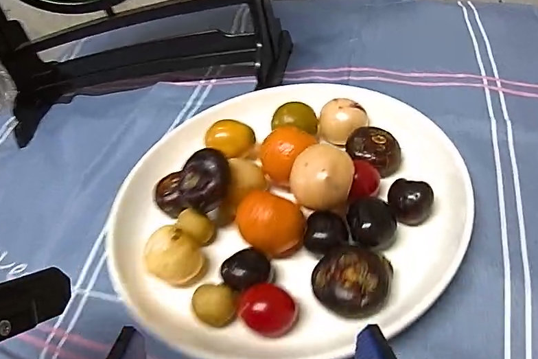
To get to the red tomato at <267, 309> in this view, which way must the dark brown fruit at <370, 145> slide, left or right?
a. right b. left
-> b
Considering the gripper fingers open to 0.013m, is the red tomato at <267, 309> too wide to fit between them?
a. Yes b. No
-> a
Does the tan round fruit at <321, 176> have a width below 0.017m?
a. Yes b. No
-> b
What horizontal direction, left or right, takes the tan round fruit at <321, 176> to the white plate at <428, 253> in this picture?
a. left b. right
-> b
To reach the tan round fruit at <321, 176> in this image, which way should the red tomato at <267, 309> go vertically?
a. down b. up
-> b
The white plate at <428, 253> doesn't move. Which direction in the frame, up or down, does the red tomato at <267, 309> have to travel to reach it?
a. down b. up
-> b
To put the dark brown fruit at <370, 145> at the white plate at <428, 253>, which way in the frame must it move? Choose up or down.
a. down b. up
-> a
